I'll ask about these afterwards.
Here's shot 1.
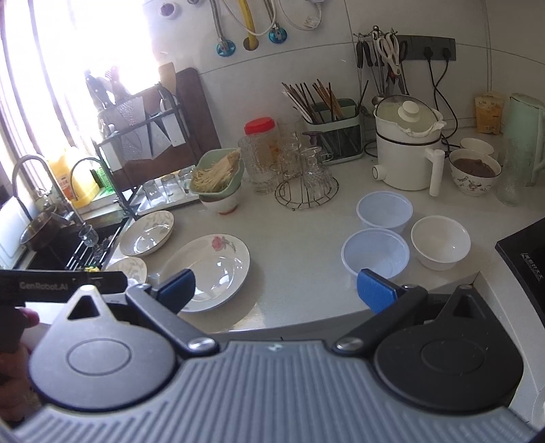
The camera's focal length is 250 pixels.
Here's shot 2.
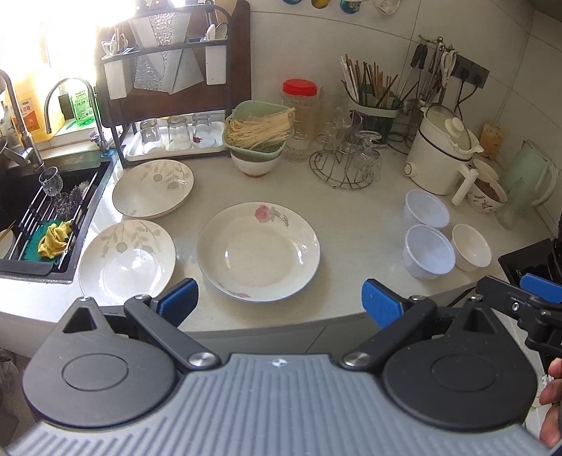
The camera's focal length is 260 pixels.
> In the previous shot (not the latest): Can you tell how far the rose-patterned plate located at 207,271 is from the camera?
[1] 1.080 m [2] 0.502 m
2
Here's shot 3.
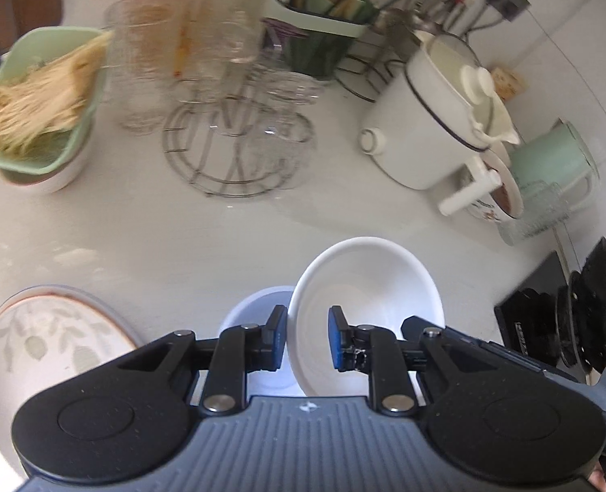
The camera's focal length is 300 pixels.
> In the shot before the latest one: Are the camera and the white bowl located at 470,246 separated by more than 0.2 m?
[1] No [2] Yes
2
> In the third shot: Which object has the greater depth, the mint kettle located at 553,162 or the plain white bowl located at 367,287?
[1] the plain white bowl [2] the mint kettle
2
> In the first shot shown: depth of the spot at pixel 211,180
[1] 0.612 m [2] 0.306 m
1
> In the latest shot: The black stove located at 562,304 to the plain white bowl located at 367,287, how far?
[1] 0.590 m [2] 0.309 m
1
